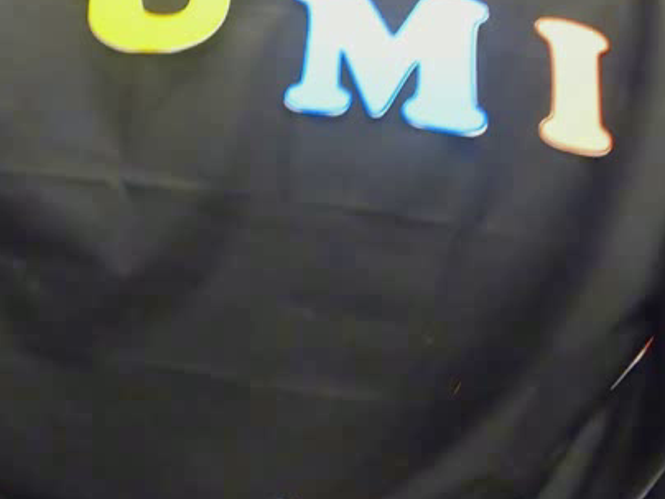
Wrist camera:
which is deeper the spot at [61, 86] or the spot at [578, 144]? the spot at [578, 144]
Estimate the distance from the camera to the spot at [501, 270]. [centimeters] 89.5 cm
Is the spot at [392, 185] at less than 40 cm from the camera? no
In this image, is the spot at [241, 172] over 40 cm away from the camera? yes
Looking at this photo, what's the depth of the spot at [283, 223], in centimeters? 83.2 cm
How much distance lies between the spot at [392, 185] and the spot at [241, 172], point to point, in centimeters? 24.5 cm
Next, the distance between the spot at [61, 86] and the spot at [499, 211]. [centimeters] 77.4 cm
